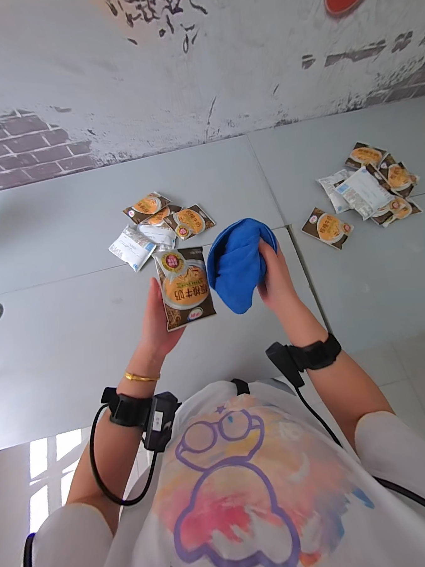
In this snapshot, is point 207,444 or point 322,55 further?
point 322,55

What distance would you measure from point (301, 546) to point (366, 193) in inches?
29.73

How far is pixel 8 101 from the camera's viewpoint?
0.501m

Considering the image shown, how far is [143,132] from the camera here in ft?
2.197

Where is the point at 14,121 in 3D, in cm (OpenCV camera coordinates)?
(-54.5, -44.7, 54.5)

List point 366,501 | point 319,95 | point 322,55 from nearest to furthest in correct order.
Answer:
point 366,501 < point 322,55 < point 319,95

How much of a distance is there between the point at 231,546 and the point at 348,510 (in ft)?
0.319

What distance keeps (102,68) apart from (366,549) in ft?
2.865

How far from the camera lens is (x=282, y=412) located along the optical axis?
11.80 inches

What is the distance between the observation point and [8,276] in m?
0.737

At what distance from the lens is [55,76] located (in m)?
0.479

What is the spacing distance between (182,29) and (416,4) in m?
0.629

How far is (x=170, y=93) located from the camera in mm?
585

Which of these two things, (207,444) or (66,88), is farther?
(66,88)

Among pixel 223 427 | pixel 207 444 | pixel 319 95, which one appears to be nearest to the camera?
pixel 207 444

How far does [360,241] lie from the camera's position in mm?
1348

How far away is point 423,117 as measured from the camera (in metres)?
0.998

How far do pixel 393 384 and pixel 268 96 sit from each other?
1.769m

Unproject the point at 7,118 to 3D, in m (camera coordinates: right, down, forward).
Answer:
(-0.554, -0.446, 0.536)

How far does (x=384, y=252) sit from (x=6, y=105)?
6.088 ft

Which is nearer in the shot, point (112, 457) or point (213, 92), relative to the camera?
point (112, 457)

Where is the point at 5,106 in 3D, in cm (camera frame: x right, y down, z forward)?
(-53.1, -45.5, 50.7)

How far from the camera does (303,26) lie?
1.721 ft
